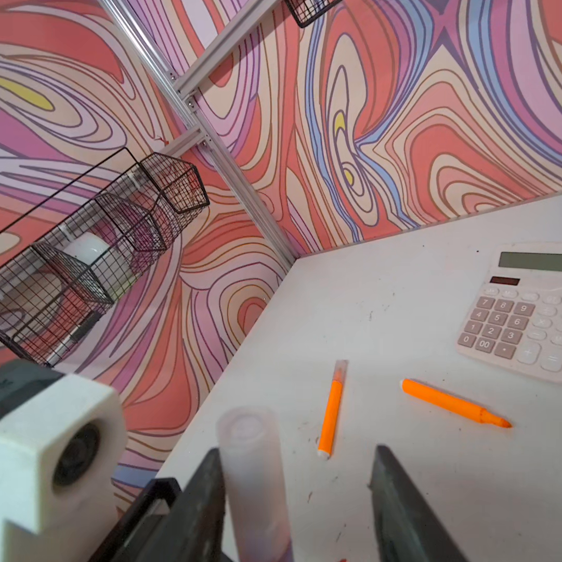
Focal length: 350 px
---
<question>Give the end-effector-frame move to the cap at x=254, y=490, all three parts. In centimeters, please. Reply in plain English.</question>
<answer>Should be 0.9 centimeters to the left, 0.1 centimeters down and 0.5 centimeters back.</answer>
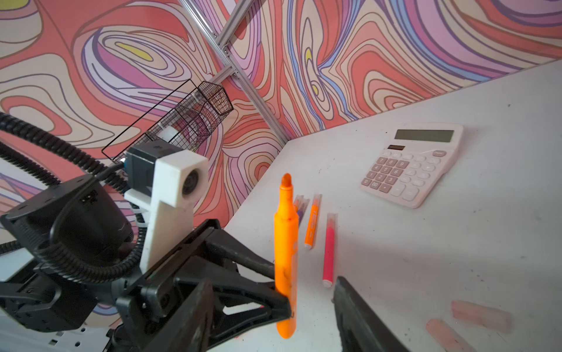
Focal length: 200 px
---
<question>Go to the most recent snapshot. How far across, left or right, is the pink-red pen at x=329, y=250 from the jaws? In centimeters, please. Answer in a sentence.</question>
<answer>My estimate is 10.7 centimeters to the right.</answer>
